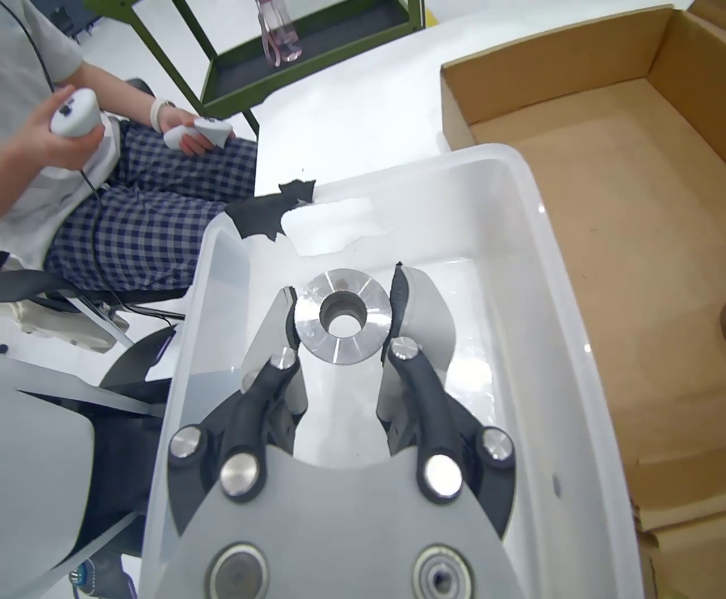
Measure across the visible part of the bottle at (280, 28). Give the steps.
Actual size ≈ 9.9 cm
Opposite edges: (261, 35), (292, 25)
Size in the image = √((292 - 261)² + (35 - 25)²) = 33 px
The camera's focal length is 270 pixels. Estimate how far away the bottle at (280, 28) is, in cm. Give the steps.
Depth = focal length · actual size / size in the image = 270 · 9.9 / 33 = 81.0 cm
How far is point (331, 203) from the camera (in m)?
0.17
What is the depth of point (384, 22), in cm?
74.1
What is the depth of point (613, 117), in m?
0.22
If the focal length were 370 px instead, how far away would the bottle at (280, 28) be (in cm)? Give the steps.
Depth = focal length · actual size / size in the image = 370 · 9.9 / 33 = 111.0 cm
